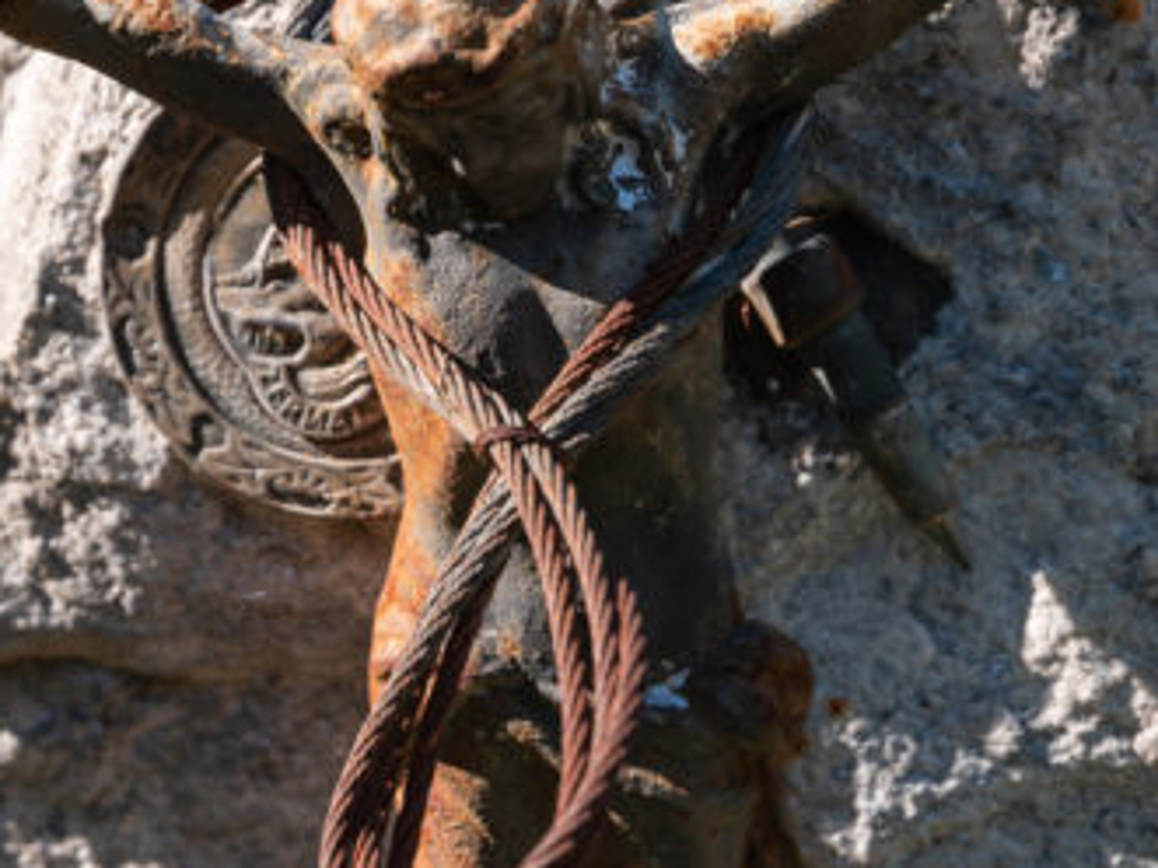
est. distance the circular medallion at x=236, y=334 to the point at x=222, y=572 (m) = 0.03
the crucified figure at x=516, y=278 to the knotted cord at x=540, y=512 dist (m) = 0.03
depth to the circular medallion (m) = 0.63
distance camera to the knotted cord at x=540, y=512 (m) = 0.57
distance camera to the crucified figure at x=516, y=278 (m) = 0.58
